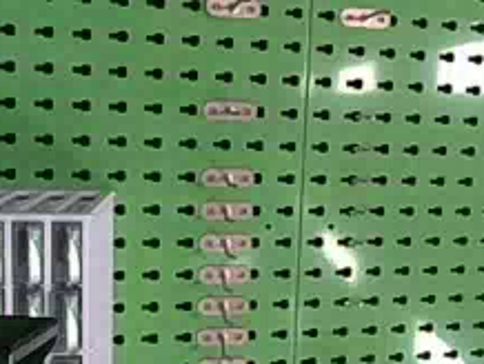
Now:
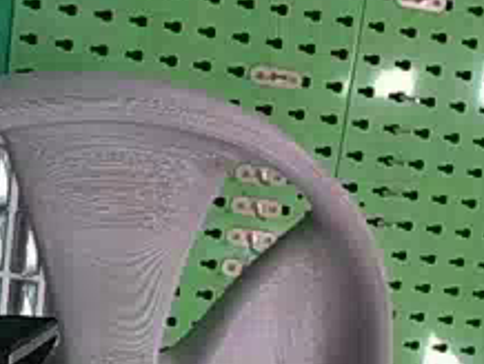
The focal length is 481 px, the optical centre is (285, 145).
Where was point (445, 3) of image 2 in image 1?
[389, 19]
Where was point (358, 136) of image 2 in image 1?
[319, 160]
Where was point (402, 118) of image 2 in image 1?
[361, 137]
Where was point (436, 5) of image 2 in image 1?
[380, 22]
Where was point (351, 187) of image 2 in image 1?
[318, 211]
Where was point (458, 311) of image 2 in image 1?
[437, 318]
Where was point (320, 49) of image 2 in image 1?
[271, 78]
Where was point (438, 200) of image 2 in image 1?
[405, 212]
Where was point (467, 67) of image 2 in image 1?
[417, 79]
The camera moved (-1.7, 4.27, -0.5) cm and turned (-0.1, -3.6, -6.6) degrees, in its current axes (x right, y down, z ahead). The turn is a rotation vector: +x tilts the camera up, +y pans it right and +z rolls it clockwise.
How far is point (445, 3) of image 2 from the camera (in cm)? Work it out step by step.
Same point in image 1: (389, 19)
Lens distortion: small
Without the rotation = (389, 19) rotated by (0.1, 3.6, 6.6) degrees = (435, 31)
Disparity in y = 31 − 3 = 28 px
Pixels from centre = 31 − 145 = -114 px
Depth = (focal length × move down − pixels from centre × move ahead) / disparity = (481 × 4.27 − (-114) × (-0.5)) / 28 = (2053.87 − 57) / 28 = 1996.87 / 28 = 71.3 cm
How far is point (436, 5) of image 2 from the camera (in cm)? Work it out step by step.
Same point in image 1: (380, 22)
Lens distortion: small
Without the rotation = (380, 22) rotated by (0.1, 3.6, 6.6) degrees = (426, 33)
Disparity in y = 33 − 5 = 28 px
Pixels from centre = 33 − 145 = -112 px
Depth = (focal length × move down − pixels from centre × move ahead) / disparity = (481 × 4.27 − (-112) × (-0.5)) / 28 = (2053.87 − 56) / 28 = 1997.87 / 28 = 71.4 cm
